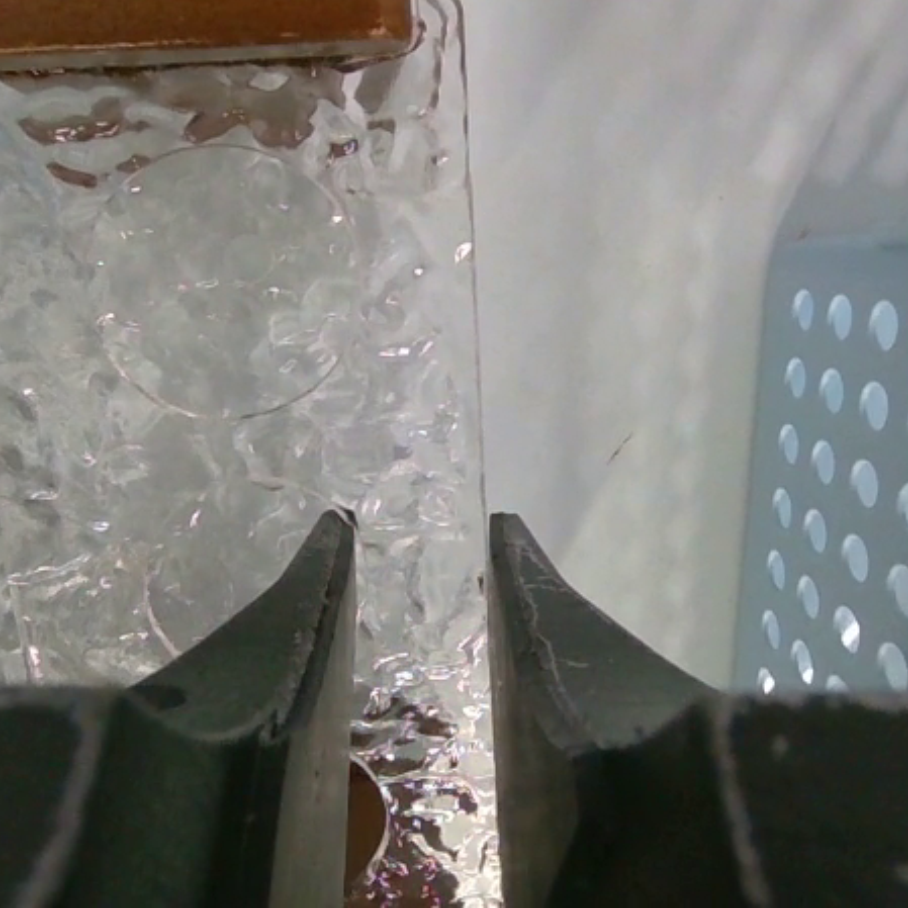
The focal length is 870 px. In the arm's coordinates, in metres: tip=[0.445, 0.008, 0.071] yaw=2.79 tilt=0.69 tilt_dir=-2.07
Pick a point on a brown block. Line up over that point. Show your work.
Brown block: pixel (63, 3)
Where the gripper would land: (406, 459)
Error right in the image ≈ -0.050 m
Error up in the image ≈ 0.078 m
Image right, in the arm's axes = (cos(yaw), sin(yaw)) = (cos(2.79), sin(2.79)) = (-0.939, 0.344)
Image up, in the arm's axes = (-sin(yaw), cos(yaw)) = (-0.344, -0.939)
Move = error right × image right + error up × image up = -0.050 × (-0.939, 0.344) + 0.078 × (-0.344, -0.939) = (0.020, -0.090) m
New position = tip + move = (0.445, 0.008) + (0.020, -0.090) = (0.465, -0.082) m
Length of the move = √(0.020² + (-0.090)²) = 0.092 m
Lined up to begin with (within 0.02 m)? 0.092 ≥ 0.02, so no
